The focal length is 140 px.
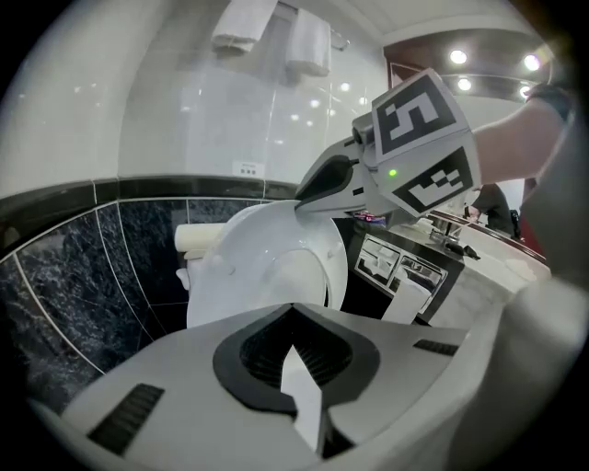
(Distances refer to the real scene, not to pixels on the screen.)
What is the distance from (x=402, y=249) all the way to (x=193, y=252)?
616mm

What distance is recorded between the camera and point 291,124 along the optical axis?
0.402m

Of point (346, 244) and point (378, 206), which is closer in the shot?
point (378, 206)

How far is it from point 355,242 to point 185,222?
0.621 meters

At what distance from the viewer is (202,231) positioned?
0.336 meters

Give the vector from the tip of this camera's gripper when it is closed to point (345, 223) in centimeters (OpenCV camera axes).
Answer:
(23.1, -10.2, 47.9)

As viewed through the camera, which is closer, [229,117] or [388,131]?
[388,131]

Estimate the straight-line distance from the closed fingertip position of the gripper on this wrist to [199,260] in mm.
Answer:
314

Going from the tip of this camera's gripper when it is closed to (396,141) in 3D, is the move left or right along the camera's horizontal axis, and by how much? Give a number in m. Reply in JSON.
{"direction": "right", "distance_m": 0.060}

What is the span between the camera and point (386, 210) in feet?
0.340

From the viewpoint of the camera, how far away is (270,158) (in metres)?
0.418

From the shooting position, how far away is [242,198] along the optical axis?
42.4cm

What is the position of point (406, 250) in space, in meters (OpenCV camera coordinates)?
(0.370, 0.054, 0.372)

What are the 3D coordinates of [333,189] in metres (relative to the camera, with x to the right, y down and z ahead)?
(0.048, -0.050, 0.149)

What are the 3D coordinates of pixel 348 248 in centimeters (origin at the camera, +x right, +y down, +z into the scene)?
(25.0, 6.5, 58.2)

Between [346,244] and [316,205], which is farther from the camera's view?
[346,244]

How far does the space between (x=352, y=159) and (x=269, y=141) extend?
36.5 cm

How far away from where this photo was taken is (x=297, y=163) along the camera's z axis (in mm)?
467

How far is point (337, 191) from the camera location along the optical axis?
0.145 m

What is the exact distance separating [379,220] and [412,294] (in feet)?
1.104

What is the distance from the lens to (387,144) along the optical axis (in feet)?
0.241

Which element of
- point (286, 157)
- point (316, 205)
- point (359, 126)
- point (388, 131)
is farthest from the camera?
point (286, 157)

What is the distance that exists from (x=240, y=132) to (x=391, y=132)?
0.420 m

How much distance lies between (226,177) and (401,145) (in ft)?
1.387

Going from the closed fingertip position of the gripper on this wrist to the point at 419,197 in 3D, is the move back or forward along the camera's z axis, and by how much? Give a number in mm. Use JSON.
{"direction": "back", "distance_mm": 34}

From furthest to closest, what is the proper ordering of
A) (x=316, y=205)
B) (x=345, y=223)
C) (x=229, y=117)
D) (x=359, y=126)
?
(x=345, y=223), (x=229, y=117), (x=316, y=205), (x=359, y=126)

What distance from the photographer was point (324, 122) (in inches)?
17.71
